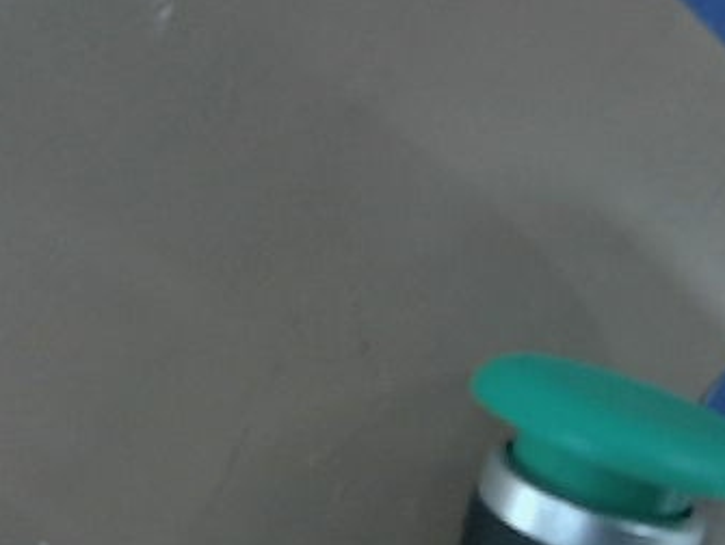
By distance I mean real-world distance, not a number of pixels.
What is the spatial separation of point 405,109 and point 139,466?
0.062 meters

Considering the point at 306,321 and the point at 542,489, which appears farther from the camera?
the point at 306,321

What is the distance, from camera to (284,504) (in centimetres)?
14.5

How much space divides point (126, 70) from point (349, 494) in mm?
67

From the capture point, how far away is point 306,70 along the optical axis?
136mm

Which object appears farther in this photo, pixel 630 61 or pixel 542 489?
pixel 630 61

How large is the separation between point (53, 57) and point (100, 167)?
0.015 metres

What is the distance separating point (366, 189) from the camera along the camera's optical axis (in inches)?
5.49

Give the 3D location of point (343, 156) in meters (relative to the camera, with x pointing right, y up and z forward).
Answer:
(-0.003, 0.016, 0.139)

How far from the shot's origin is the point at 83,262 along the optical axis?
13.7cm

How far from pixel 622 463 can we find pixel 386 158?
5.2 cm

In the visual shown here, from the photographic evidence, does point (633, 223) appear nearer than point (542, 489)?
No

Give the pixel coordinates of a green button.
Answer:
(613, 498)

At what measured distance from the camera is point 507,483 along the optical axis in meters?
0.124

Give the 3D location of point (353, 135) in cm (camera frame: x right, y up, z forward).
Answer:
(-0.1, 1.9, 13.8)

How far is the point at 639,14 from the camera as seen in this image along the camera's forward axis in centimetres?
14.0

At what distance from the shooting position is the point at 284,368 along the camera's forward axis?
0.142 metres

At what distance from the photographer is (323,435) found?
0.144 m
